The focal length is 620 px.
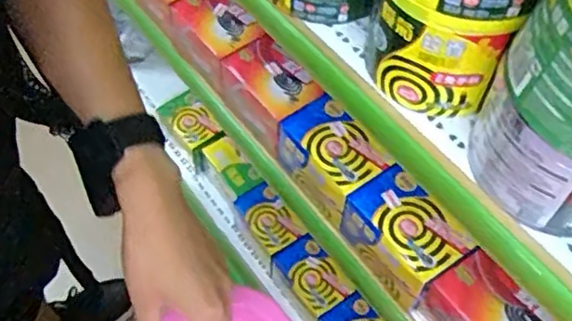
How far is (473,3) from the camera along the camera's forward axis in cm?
43.1

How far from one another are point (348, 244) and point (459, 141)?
0.312m

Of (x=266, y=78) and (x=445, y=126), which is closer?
(x=445, y=126)

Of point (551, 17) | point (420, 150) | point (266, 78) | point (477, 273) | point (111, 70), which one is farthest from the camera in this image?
point (266, 78)

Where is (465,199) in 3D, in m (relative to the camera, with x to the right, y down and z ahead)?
(0.143, 0.031, 0.505)

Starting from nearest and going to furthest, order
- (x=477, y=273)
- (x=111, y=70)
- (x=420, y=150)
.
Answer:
(x=111, y=70), (x=420, y=150), (x=477, y=273)

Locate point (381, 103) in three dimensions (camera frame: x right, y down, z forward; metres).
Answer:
(0.082, -0.050, 0.543)

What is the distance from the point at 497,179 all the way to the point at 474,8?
13.2 cm

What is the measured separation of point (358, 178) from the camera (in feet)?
2.471

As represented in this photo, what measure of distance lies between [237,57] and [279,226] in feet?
1.338

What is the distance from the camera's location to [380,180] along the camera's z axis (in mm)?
755

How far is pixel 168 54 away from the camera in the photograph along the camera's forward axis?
100.9 centimetres

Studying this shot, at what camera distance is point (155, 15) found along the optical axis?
0.974m

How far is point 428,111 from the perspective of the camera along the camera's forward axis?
0.543m

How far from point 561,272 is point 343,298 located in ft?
2.146

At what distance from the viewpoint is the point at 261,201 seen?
1181 mm

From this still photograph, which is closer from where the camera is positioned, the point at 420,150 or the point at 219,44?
the point at 420,150

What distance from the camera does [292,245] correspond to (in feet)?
3.751

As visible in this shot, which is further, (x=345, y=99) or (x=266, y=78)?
(x=266, y=78)

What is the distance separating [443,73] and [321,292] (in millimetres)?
676

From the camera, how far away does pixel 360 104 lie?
1.834 feet

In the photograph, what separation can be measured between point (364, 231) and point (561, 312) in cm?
30.1

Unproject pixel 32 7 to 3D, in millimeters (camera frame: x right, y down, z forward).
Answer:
(-169, -102, 404)
